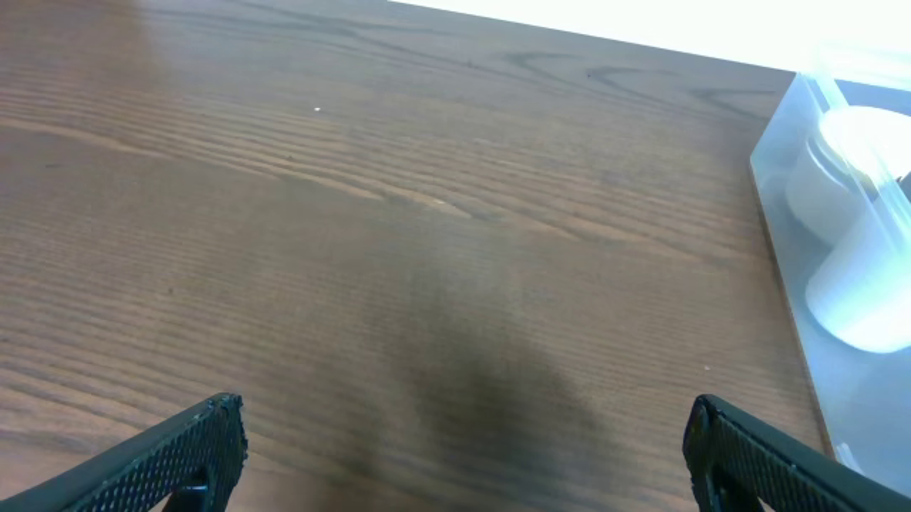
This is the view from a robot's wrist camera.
need to line up on the container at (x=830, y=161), how much each way
(1) 218 mm right / 5 mm up
(2) 218 mm left / 5 mm up
(1) 218 mm right / 5 mm up
How far must I push the gripper forward so the fingertips line up with the container?
(1) 195 mm
(2) 315 mm
(3) 121 mm
(1) 195 mm
